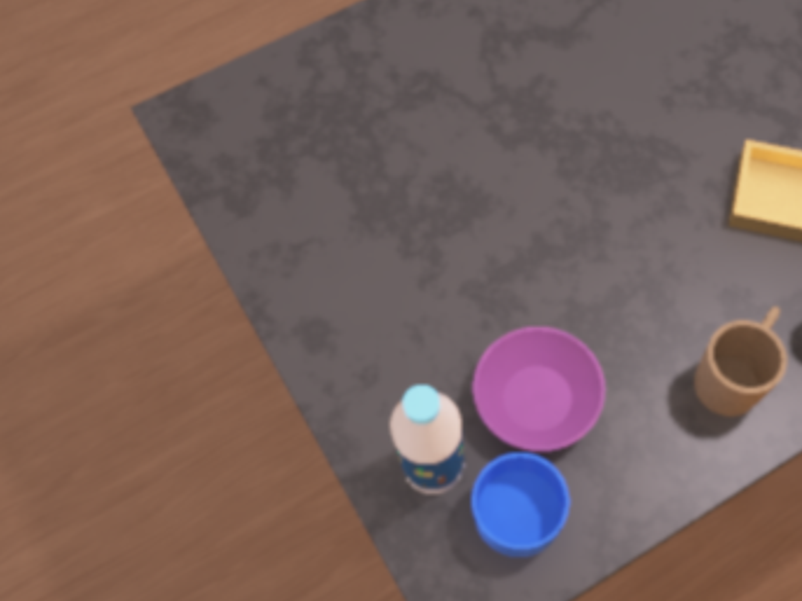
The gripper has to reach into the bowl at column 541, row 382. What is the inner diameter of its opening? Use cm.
12.5
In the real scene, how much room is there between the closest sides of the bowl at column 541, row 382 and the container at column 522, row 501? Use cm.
0.9
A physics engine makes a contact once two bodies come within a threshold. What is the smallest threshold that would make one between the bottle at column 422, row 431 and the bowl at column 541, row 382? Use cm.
3.1
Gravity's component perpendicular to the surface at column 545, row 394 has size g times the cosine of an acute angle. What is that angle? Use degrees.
0
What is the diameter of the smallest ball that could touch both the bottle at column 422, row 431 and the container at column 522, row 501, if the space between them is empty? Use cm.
2.3
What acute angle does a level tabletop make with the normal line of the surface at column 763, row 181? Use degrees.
90
